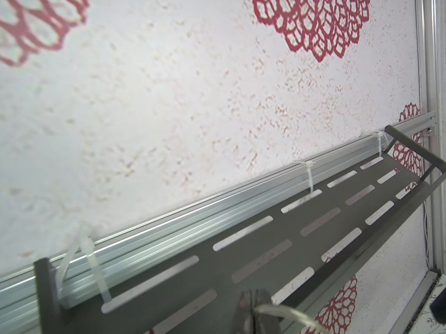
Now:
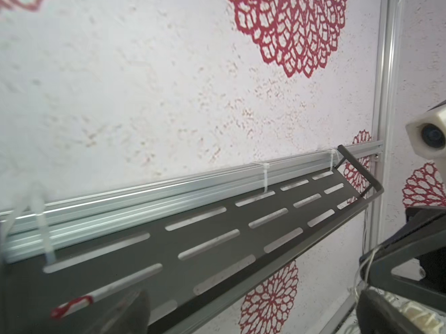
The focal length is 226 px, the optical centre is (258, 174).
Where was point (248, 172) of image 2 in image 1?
[291, 174]
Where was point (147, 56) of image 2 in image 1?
[171, 71]
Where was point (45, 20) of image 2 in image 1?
[69, 57]
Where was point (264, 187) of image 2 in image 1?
[310, 187]
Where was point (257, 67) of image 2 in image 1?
[284, 58]
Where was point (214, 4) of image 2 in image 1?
[231, 0]
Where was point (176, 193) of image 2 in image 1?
[219, 210]
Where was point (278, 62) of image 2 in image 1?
[306, 47]
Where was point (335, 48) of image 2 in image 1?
[366, 17]
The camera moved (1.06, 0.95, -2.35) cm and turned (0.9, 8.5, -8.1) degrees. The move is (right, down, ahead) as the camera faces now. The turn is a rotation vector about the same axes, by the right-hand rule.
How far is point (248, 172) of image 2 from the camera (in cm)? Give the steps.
Match in image 1: (291, 174)
Lens distortion: small
Without the rotation = (291, 174) rotated by (-0.9, -8.5, 8.1) degrees = (257, 180)
Parallax in x = 257 - 248 = 9 px, too small to triangulate
Depth ≈ 30.9 cm
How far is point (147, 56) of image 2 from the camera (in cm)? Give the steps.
Match in image 1: (171, 71)
Lens distortion: small, but non-square pixels can throw off triangulation
Depth ≈ 21.9 cm
